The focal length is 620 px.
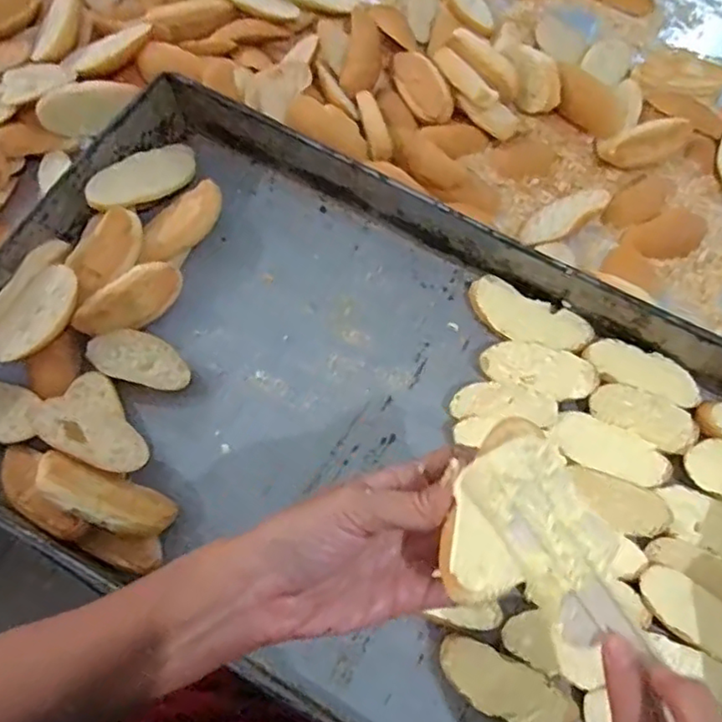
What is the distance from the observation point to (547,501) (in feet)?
0.889

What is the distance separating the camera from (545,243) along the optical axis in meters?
0.539

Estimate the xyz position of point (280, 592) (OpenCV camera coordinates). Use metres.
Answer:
(-0.036, 0.106, 0.277)

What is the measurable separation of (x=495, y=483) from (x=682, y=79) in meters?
0.515

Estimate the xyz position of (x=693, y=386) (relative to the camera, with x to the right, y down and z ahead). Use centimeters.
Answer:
(26.2, 2.1, 47.6)

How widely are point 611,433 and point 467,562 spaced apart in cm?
25.1

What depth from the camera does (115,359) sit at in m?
0.490

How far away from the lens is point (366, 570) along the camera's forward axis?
297mm

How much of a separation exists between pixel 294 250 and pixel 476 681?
0.371 meters

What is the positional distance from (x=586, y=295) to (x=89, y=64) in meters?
0.469

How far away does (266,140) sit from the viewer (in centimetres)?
55.1

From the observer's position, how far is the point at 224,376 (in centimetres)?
50.2

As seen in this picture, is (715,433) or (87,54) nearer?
(715,433)

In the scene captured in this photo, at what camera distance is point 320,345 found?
0.513 meters

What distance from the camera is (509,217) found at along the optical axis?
55.7 cm

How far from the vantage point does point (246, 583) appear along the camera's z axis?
0.920ft

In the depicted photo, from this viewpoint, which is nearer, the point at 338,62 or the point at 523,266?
the point at 523,266

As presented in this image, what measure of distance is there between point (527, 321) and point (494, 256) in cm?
5.8

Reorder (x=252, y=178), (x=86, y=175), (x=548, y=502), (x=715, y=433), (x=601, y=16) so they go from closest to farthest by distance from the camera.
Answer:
(x=548, y=502), (x=715, y=433), (x=86, y=175), (x=252, y=178), (x=601, y=16)

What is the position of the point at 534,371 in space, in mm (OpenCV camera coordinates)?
(135, 9, 476)

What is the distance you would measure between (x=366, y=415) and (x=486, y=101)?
284mm

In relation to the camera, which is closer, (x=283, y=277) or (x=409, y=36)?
(x=283, y=277)

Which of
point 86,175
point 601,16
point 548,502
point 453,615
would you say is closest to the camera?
point 548,502
